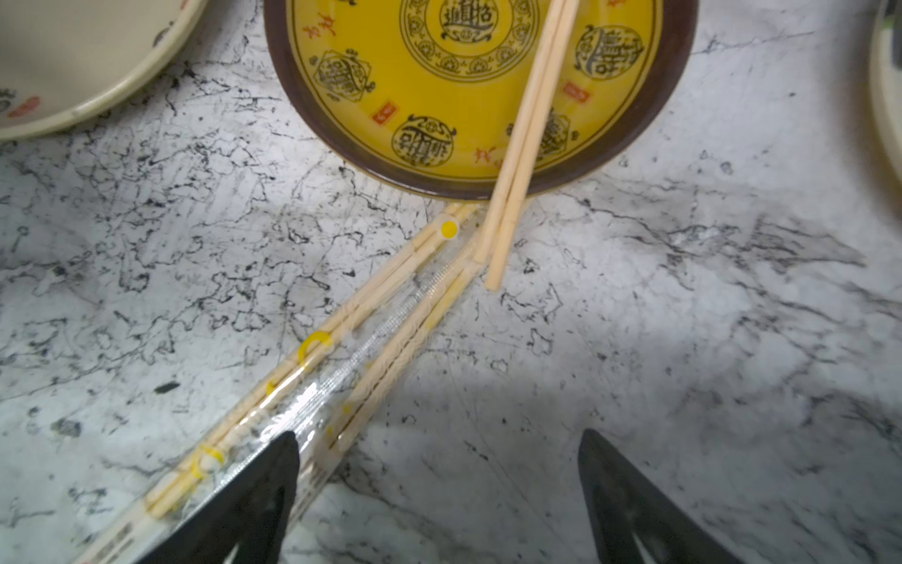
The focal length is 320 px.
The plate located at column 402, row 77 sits 13.0 centimeters from the gripper's fingertips.
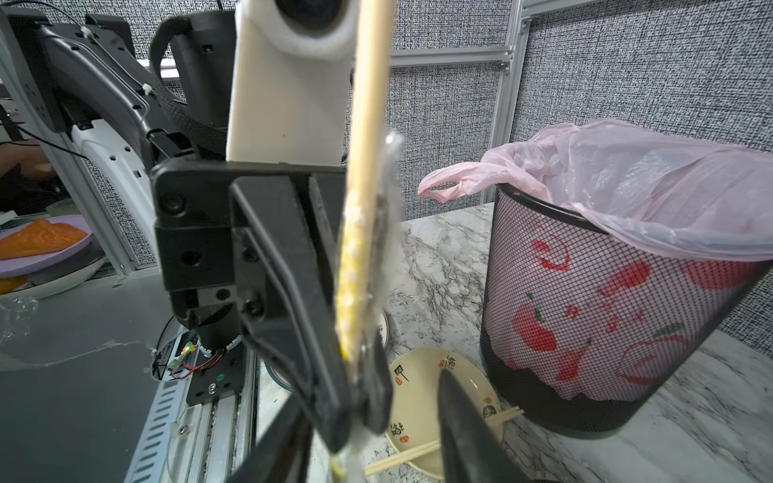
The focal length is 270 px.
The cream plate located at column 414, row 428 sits 30.2 centimeters from the gripper's fingertips.
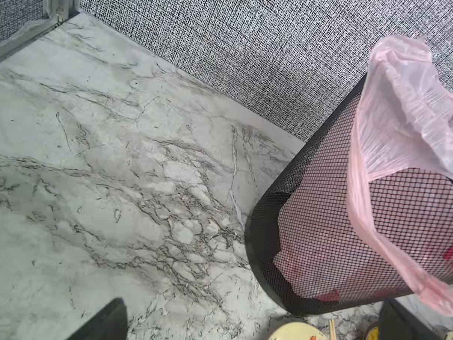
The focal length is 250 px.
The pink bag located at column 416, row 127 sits 14.6 centimeters from the gripper's fingertips.
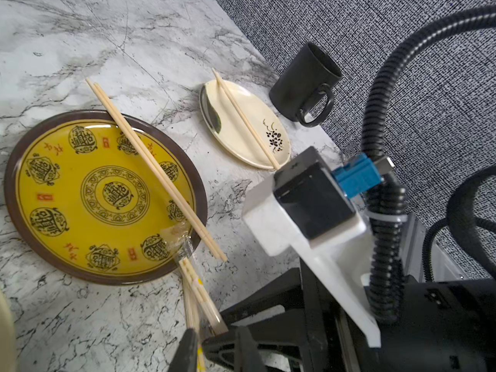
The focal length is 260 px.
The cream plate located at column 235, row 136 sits 27.1 centimeters from the gripper's fingertips.
